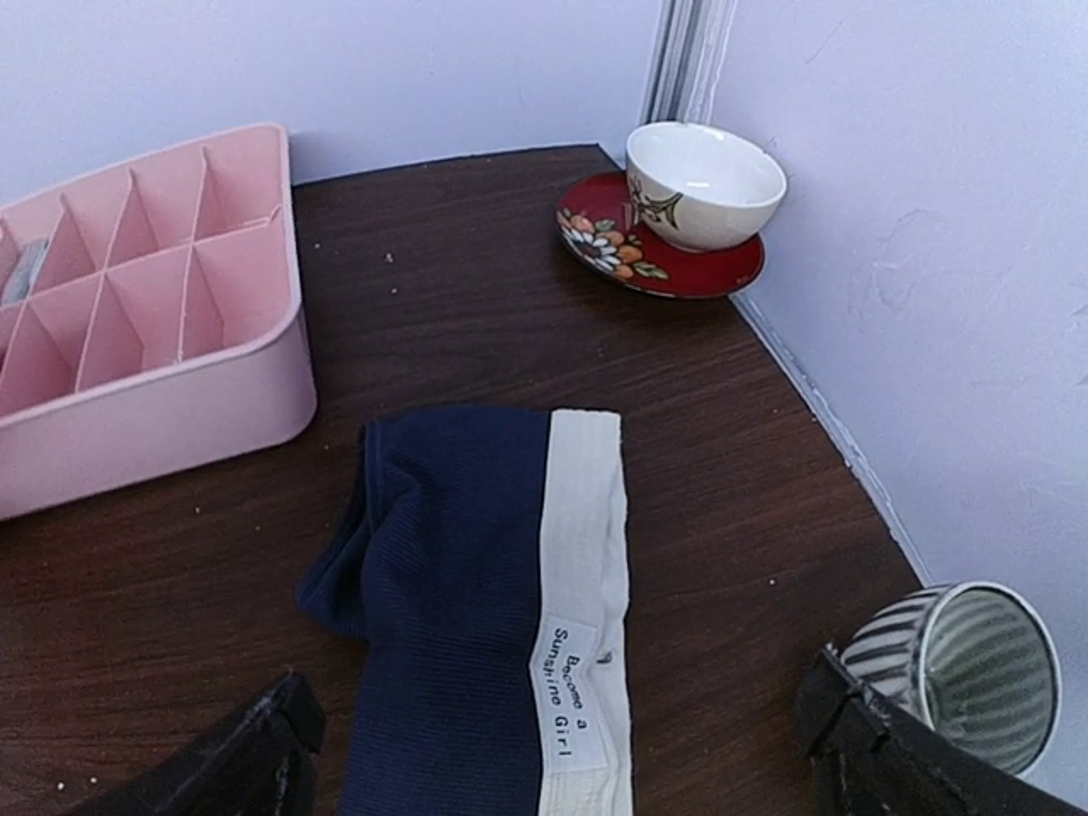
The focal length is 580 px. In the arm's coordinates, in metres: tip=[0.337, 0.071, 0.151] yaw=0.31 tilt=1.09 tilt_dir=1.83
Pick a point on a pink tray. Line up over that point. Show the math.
Pink tray: at (126, 310)
Going straight down, the gripper lands at: (536, 756)
Offset right in the picture ~ -0.251 m
Offset up in the picture ~ 0.206 m
Picture right, in the arm's axes = (cos(yaw), sin(yaw)) = (cos(0.31), sin(0.31)) = (0.952, 0.305)
Picture up, in the arm's axes = (-sin(yaw), cos(yaw)) = (-0.305, 0.952)
Move = offset right * picture right + offset up * picture up = -0.251 * (0.952, 0.305) + 0.206 * (-0.305, 0.952) = (-0.302, 0.120) m
New position = tip + move = (0.337, 0.071) + (-0.302, 0.120) = (0.035, 0.191) m
Distance to move = sqrt((-0.302)**2 + 0.120**2) = 0.325 m
Lined up before moving (within 0.02 m)? 0.325 >= 0.02, so no
